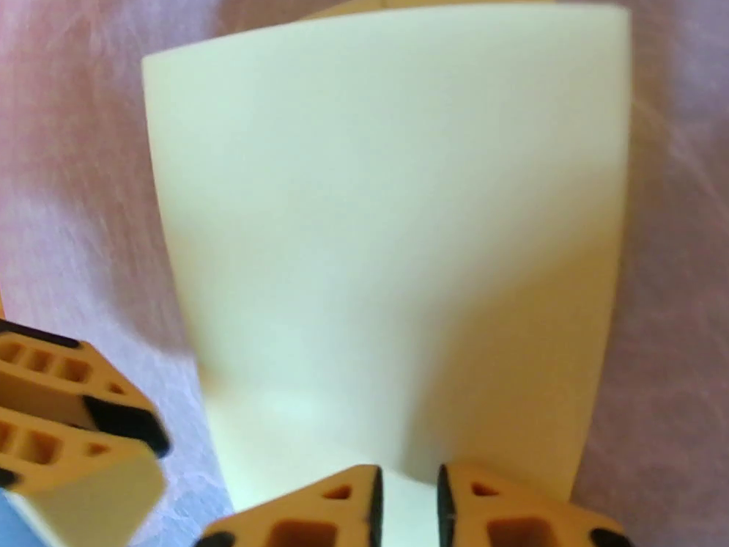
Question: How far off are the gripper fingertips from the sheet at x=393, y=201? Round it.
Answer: About 5 centimetres from the sheet at x=393, y=201.

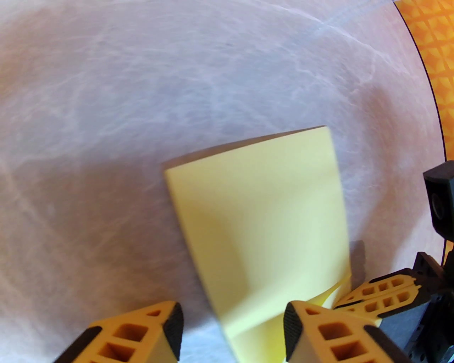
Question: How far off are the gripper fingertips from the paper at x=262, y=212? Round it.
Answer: About 5 centimetres from the paper at x=262, y=212.

